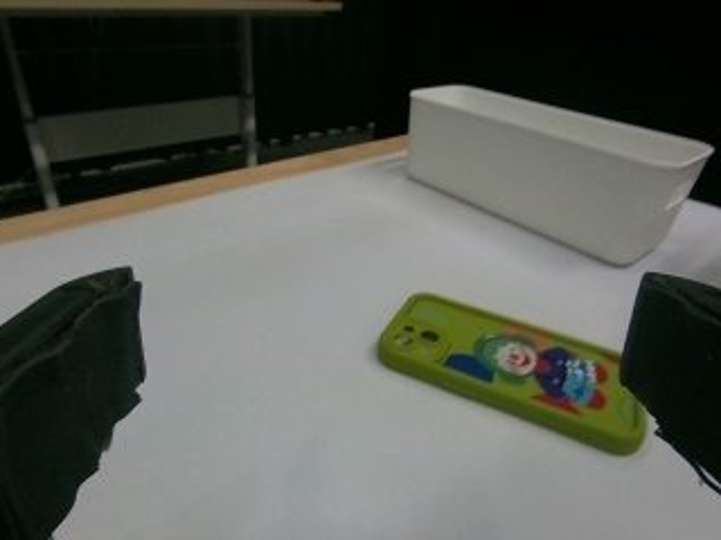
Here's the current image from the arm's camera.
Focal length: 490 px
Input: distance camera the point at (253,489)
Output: Approximately 0.224 m.
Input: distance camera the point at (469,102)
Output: Approximately 0.574 m.
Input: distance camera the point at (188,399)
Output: Approximately 0.265 m.
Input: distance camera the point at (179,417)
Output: Approximately 0.255 m.
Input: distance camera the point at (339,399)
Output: Approximately 0.276 m.
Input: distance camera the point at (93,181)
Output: Approximately 1.982 m.
